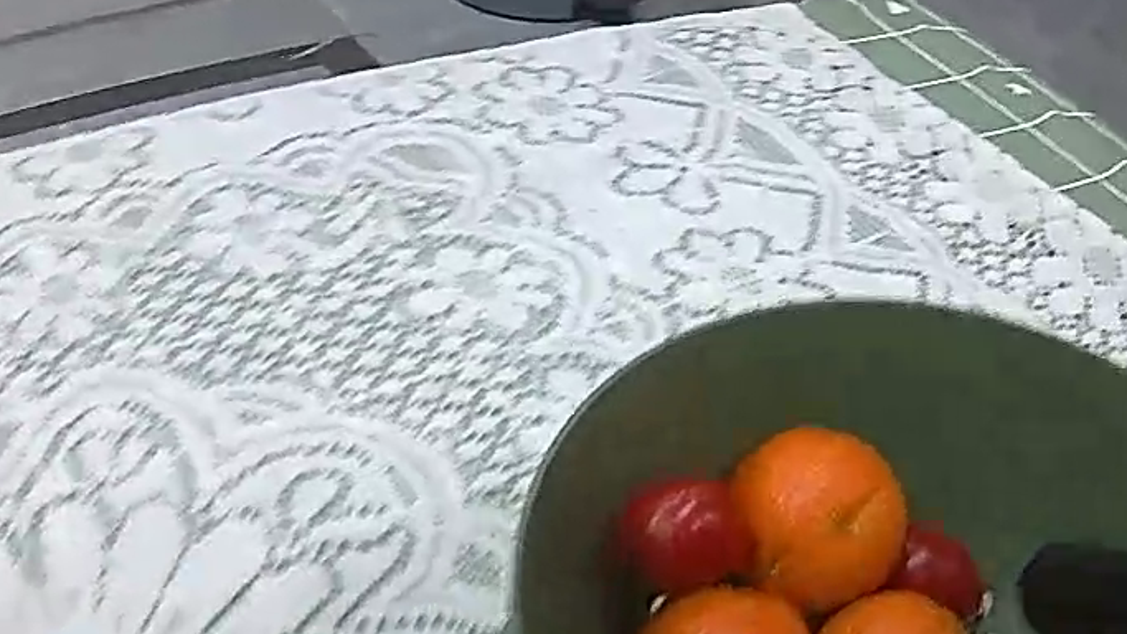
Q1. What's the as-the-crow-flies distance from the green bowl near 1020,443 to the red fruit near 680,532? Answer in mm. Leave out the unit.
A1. 103

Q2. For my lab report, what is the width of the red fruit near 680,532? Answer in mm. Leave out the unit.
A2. 30

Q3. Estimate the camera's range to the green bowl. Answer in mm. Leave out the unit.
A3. 312

